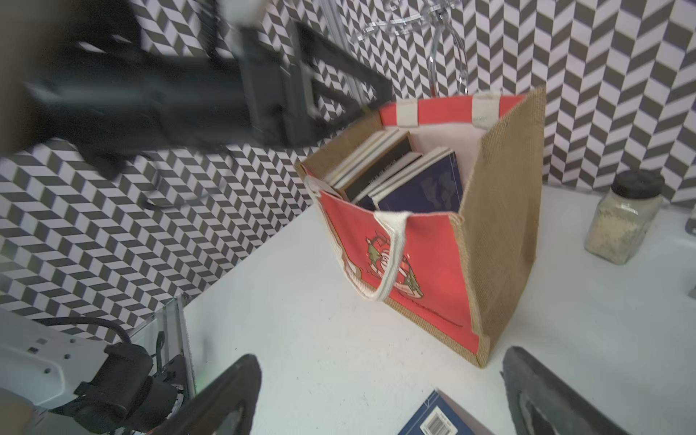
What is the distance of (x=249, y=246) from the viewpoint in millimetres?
707

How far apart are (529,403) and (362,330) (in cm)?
34.4

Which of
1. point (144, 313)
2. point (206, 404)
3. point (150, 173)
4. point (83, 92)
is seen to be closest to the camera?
point (206, 404)

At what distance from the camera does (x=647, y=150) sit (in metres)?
0.370

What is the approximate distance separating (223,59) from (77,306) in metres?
0.686

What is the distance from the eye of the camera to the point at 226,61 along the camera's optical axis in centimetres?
16.1

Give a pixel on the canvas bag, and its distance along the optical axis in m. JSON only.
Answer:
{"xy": [500, 226], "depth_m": 0.232}

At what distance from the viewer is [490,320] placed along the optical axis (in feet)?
0.905

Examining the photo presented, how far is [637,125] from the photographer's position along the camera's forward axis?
36.6 cm

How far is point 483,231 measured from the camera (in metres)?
0.204

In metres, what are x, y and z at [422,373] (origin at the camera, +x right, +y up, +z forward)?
(0.080, -0.183, 0.323)

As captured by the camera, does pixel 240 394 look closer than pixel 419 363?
Yes

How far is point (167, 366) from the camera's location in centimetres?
46.3

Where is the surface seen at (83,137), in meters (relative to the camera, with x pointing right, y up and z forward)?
(-0.172, 0.051, 0.150)

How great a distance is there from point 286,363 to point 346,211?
0.935ft

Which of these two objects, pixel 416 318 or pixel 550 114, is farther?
pixel 550 114

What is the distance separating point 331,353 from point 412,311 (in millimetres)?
142

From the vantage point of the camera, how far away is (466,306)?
0.787 ft
